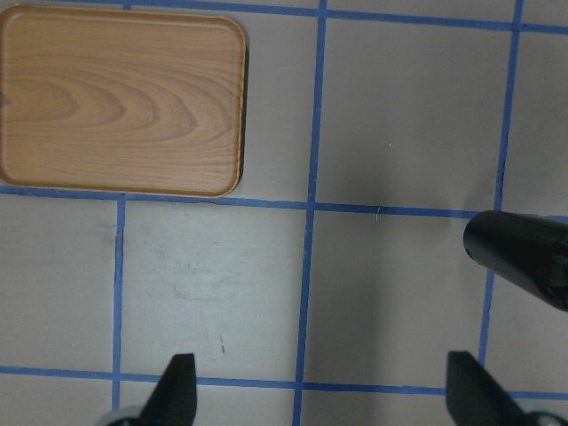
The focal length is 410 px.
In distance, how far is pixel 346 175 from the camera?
0.525m

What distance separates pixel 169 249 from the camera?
1.737ft

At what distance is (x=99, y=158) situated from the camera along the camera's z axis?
0.518m

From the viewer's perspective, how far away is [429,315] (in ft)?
1.775

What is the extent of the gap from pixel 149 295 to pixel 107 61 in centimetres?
30.0

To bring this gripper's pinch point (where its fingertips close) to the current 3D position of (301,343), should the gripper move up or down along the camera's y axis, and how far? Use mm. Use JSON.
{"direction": "down", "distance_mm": 114}

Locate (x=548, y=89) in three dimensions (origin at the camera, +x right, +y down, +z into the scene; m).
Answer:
(0.332, -0.157, 0.520)

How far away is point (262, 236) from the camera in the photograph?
53.0cm

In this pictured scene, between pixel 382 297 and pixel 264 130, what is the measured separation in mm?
266

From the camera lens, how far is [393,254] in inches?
21.02

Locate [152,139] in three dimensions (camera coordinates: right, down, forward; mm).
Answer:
(-171, -91, 517)

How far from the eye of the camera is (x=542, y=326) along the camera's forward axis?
21.45 inches

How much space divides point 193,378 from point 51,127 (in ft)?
1.582

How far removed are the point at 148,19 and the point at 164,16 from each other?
0.066 ft

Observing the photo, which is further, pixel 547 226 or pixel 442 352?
pixel 442 352

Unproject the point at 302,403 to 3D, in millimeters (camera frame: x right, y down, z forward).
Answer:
(19, 255, 548)

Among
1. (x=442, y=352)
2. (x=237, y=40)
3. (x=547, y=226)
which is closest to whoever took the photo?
(x=547, y=226)

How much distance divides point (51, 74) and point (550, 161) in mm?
641

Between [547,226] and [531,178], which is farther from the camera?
[531,178]

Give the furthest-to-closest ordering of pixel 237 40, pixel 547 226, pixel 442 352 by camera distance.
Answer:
pixel 442 352 → pixel 237 40 → pixel 547 226

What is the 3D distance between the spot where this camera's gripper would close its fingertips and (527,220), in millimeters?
324

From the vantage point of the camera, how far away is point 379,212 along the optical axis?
1.737 feet

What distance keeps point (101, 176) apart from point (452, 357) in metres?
0.487

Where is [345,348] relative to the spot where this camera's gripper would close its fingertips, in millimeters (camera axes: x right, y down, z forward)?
(64, 121, 382)

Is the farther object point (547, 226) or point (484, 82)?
point (484, 82)

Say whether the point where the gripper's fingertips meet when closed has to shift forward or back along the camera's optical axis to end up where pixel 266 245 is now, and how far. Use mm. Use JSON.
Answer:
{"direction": "forward", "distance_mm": 370}

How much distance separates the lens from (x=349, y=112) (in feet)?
1.702
